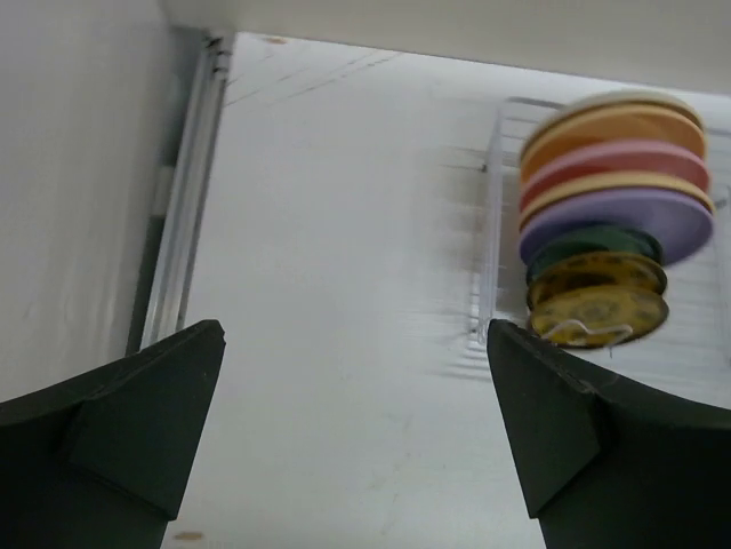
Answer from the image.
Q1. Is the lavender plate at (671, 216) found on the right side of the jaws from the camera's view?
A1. yes

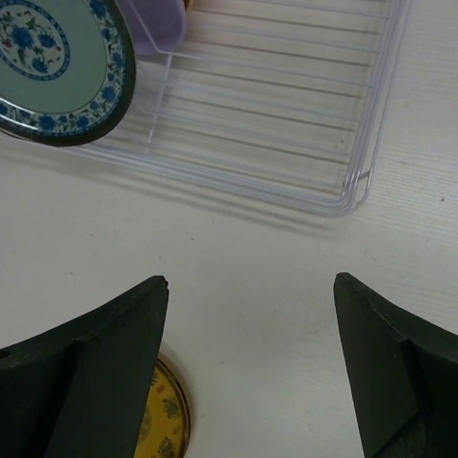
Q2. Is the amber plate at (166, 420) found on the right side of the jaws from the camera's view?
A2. no

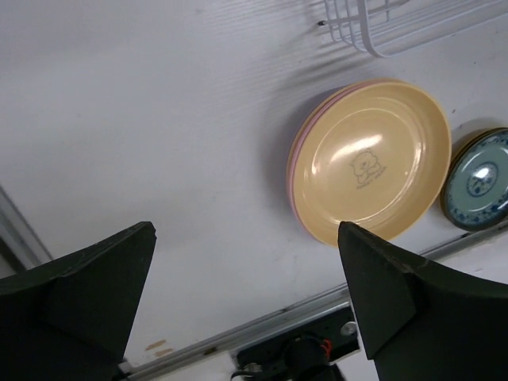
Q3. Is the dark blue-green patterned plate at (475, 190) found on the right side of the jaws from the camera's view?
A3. yes

